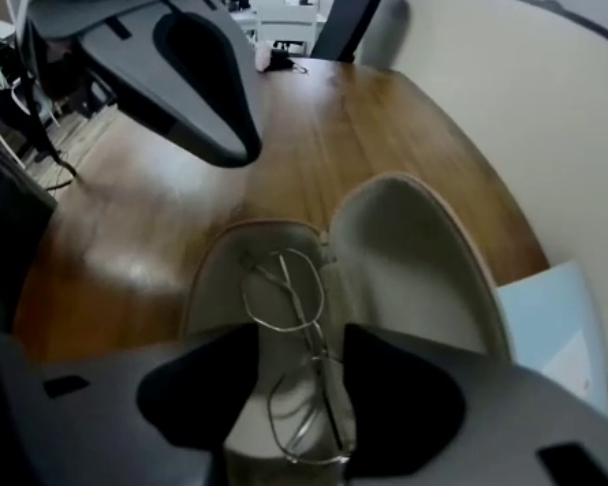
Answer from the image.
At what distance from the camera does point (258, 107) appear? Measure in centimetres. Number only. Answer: 10.6
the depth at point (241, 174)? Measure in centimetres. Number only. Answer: 19.3
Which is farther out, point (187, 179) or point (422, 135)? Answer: point (422, 135)
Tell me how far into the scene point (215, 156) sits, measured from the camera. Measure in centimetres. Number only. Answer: 9.7
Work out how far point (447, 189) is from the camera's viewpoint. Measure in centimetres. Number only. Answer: 21.0
